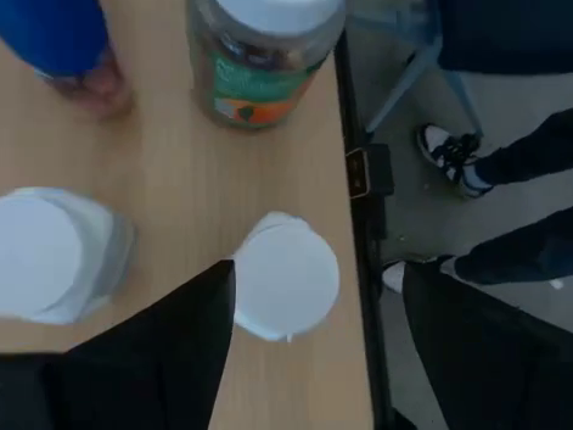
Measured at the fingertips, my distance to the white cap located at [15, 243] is 4 inches.
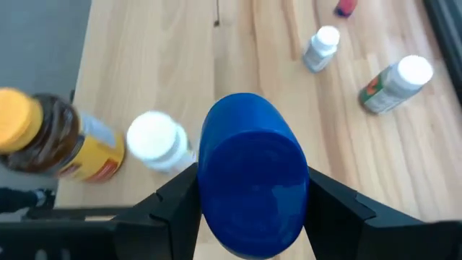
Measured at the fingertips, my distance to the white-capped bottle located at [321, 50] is 16 inches.
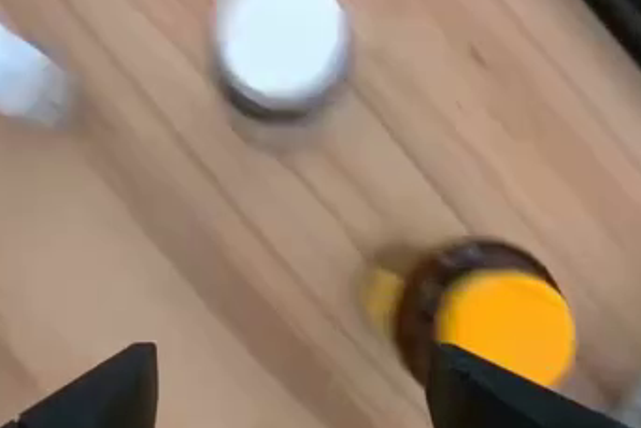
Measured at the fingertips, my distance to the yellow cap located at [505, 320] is 6 inches.
